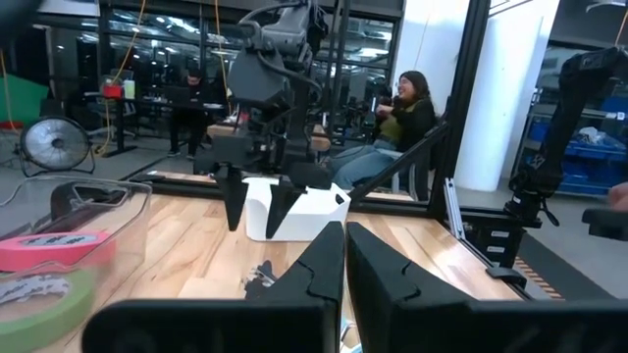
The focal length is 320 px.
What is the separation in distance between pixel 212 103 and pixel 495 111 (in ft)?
11.598

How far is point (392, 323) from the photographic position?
6.1 cm

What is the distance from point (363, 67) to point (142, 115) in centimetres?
297.9

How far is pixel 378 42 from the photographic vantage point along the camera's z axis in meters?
4.289

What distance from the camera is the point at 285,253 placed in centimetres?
53.3

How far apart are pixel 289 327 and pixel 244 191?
0.426 m

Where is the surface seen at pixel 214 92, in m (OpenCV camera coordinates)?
(-1.155, -0.983, 3.596)

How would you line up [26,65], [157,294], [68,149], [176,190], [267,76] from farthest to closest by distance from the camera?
[26,65], [68,149], [176,190], [157,294], [267,76]

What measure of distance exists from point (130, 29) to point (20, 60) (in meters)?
1.218

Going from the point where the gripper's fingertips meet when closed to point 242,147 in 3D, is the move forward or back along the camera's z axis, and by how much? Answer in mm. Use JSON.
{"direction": "forward", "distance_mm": 255}

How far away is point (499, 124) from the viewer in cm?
413.0

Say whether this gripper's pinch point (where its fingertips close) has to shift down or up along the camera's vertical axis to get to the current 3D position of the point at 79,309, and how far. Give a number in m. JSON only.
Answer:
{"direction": "down", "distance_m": 0.119}

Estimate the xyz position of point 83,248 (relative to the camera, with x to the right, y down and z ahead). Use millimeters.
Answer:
(-283, 85, 383)

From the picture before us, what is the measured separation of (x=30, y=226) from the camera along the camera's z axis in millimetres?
466

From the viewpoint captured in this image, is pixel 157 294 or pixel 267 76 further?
pixel 157 294

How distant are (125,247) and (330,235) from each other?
0.415 m

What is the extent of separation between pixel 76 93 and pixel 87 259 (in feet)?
15.262

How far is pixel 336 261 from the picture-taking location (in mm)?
75

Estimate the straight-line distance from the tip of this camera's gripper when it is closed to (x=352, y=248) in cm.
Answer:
2.2

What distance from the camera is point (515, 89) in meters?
4.012

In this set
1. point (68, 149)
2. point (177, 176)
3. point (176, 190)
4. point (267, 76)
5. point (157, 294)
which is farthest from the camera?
point (68, 149)

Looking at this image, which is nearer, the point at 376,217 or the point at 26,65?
the point at 376,217

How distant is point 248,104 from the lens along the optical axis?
349mm

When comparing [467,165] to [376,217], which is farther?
[467,165]

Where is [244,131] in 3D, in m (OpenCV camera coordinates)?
(-0.085, -0.057, 0.380)

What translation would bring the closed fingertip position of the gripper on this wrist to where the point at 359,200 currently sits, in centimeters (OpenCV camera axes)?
(9.5, 3.3, 66.4)

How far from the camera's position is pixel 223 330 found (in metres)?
0.036
